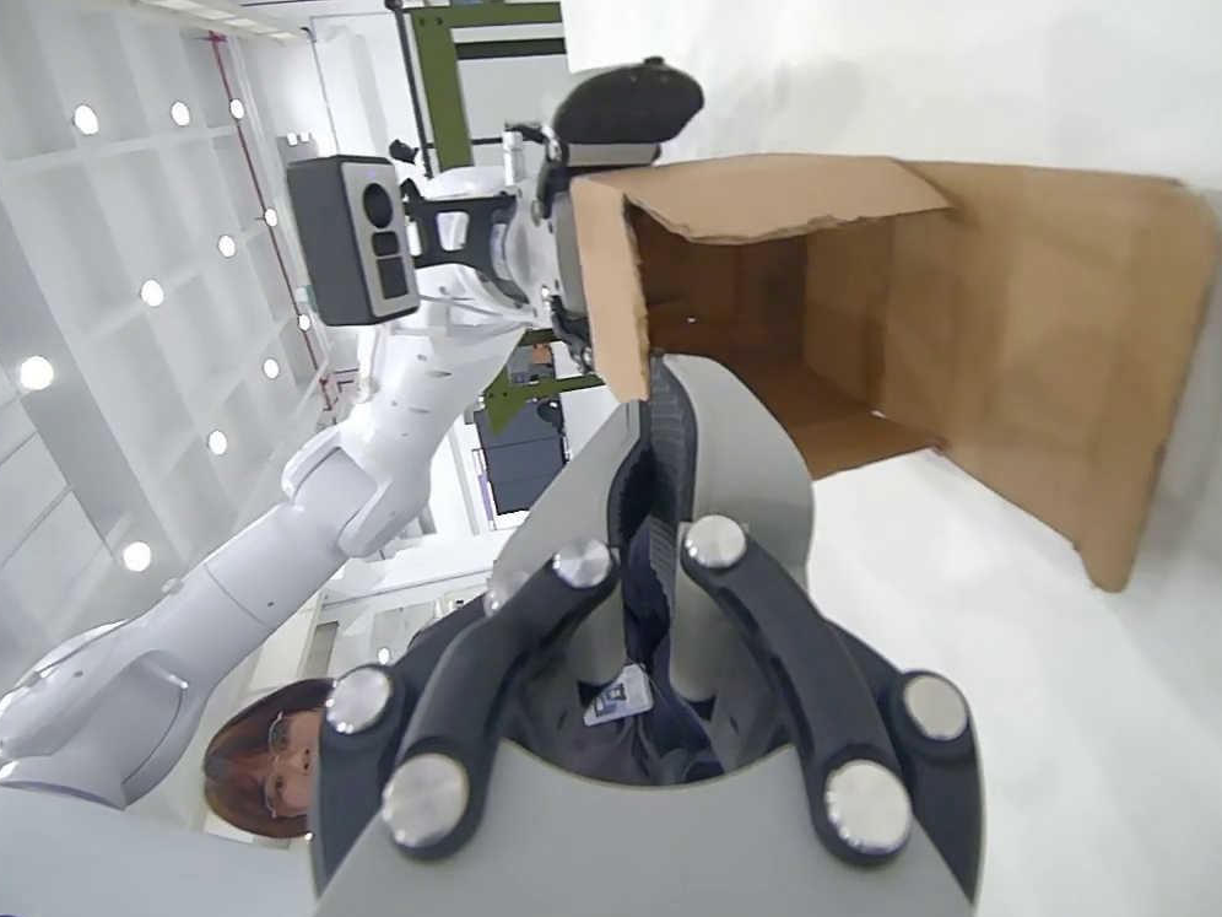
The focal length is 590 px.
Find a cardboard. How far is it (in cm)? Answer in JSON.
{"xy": [1014, 321], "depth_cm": 13.0}
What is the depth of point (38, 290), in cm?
381.4
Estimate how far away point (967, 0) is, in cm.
12.4
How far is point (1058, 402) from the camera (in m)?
0.122
